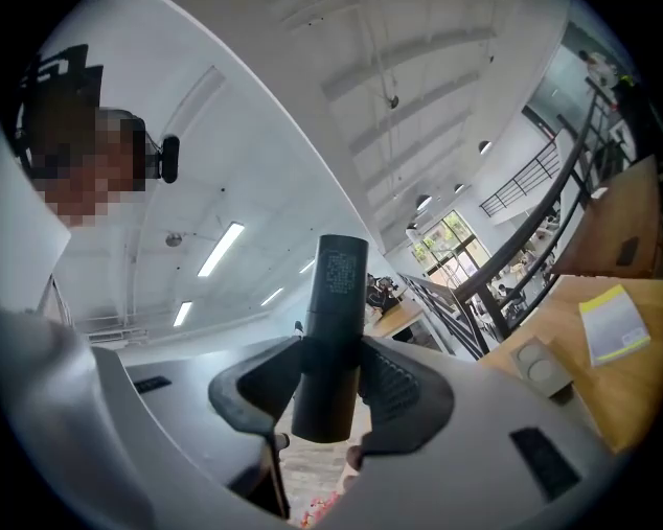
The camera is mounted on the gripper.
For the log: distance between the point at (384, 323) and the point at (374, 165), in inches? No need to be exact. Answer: About 131 in
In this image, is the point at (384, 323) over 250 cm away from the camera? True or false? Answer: False
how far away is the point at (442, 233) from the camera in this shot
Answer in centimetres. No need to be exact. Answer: About 586 cm
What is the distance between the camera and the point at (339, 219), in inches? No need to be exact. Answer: About 189 in
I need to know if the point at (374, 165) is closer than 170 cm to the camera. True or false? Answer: False
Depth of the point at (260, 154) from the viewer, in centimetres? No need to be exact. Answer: About 199 cm
